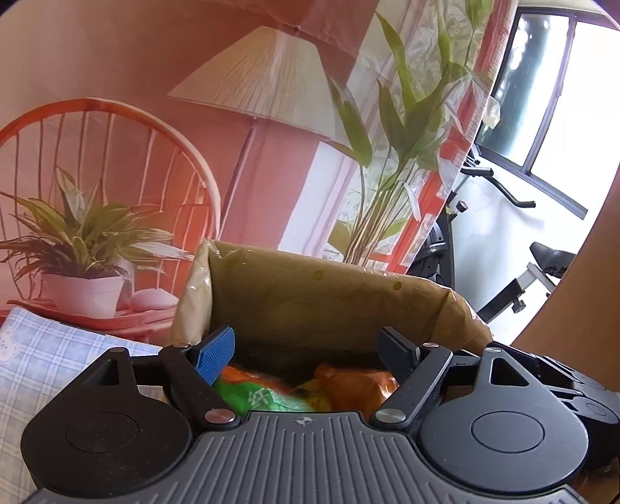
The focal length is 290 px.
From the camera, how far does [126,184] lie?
0.983 ft

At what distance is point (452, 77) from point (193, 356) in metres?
0.587

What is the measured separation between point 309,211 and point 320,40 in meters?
0.269

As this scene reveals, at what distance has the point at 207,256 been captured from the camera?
0.230 m

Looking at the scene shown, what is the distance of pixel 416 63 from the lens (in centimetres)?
36.7

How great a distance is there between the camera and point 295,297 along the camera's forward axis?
27.4 centimetres

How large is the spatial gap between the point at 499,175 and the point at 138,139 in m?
1.516

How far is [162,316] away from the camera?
450mm

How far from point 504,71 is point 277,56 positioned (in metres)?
1.902

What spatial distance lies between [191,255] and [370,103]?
0.359m

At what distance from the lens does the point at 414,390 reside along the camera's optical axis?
0.227ft

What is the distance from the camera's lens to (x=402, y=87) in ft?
1.278

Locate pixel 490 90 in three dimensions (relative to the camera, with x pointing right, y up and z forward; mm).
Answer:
(425, 397, 475)

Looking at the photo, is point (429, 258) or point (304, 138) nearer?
point (304, 138)

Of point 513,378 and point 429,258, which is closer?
point 513,378

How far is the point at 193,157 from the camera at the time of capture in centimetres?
32.6

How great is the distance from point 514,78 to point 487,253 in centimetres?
119.4

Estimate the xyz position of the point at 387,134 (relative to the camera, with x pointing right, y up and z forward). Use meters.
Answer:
(0.137, 0.216, 0.437)

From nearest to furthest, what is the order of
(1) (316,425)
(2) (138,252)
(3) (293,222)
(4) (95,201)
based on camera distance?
(1) (316,425)
(4) (95,201)
(2) (138,252)
(3) (293,222)

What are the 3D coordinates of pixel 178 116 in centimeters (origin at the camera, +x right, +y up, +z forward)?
(-14.9, 17.2, 28.3)

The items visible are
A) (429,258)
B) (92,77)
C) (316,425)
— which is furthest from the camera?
(429,258)

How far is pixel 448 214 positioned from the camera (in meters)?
1.198
